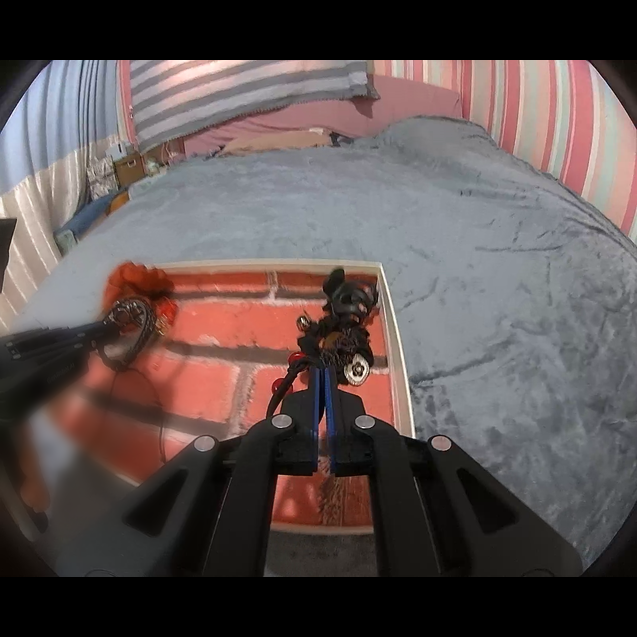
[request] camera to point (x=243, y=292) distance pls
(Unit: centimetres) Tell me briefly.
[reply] Around 27.3 cm.
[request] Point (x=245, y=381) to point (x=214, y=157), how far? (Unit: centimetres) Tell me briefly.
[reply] I'd say 140.0 cm.
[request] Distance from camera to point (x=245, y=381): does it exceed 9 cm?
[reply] Yes.
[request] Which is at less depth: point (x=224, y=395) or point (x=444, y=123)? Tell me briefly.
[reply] It looks like point (x=224, y=395) is nearer.
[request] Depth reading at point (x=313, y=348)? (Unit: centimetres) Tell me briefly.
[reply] Close to 19.9 cm.
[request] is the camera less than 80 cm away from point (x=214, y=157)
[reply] No.
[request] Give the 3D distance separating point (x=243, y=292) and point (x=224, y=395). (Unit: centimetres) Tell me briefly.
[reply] It comes to 12.9 cm.
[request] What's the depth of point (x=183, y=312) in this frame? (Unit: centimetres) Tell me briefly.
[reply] Roughly 25.2 cm from the viewpoint.
